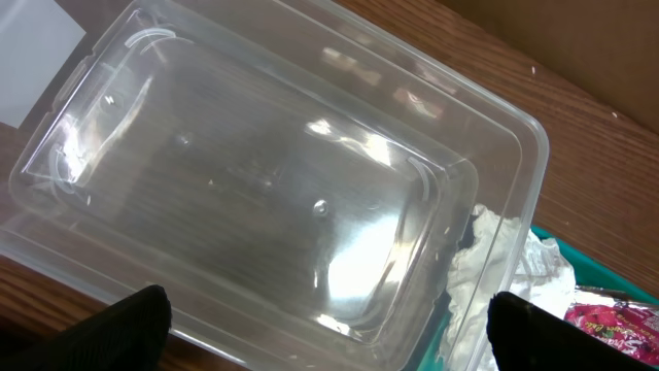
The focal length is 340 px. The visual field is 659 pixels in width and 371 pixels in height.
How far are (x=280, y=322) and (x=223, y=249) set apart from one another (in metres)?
0.070

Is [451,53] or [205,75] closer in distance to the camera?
[205,75]

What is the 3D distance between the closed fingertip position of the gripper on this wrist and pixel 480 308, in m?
0.127

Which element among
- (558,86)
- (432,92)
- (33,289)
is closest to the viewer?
(432,92)

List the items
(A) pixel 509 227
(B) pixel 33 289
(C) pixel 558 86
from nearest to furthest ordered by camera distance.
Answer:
(A) pixel 509 227
(B) pixel 33 289
(C) pixel 558 86

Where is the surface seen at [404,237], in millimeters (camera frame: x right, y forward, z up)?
(61, 278, -42)

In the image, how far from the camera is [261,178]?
26.7 centimetres

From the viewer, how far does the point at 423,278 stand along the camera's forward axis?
10.77 inches

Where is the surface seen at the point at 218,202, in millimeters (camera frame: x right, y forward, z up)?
(-87, 260, -12)

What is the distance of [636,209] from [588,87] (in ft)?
0.416

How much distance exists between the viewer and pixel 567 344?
66 millimetres

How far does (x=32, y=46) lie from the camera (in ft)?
0.684

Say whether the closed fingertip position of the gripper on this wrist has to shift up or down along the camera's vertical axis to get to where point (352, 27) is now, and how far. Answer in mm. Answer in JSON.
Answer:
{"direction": "up", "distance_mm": 125}

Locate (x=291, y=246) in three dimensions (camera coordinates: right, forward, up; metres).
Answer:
(-0.031, 0.264, -0.047)

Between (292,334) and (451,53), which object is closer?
(292,334)

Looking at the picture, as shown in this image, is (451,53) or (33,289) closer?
(33,289)

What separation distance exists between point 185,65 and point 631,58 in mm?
373

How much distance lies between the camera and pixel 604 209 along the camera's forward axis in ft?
1.027

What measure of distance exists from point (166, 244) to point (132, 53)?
0.512 feet

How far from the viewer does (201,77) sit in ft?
0.893

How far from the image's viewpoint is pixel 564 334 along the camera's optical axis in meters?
0.068

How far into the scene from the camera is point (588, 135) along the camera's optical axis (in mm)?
322

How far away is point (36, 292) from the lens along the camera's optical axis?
0.235m

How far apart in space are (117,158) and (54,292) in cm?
10.5

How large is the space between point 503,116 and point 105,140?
28.1 cm

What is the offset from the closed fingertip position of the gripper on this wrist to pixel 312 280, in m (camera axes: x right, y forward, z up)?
(-0.013, 0.167, -0.040)

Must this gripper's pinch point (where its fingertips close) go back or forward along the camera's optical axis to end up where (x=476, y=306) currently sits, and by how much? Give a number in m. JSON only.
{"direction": "forward", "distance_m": 0.089}
